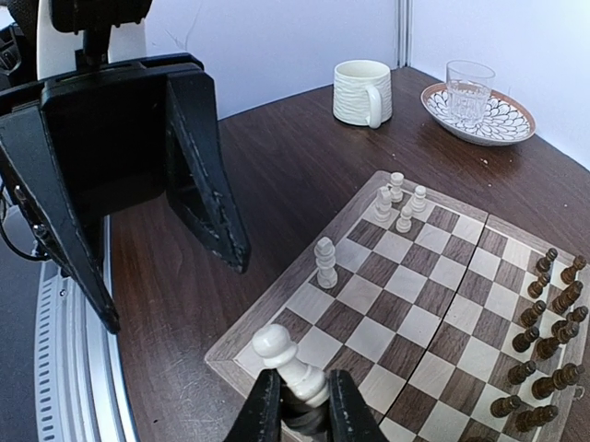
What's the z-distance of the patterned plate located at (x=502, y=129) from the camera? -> 44.0 cm from the camera.
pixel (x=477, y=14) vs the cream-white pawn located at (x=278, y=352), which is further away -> The farther one is pixel (x=477, y=14).
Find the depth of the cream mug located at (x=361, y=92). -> Roughly 44.3 cm.
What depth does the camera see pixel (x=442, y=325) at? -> Roughly 22.7 cm from the viewpoint.
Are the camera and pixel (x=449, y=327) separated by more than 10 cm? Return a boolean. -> true
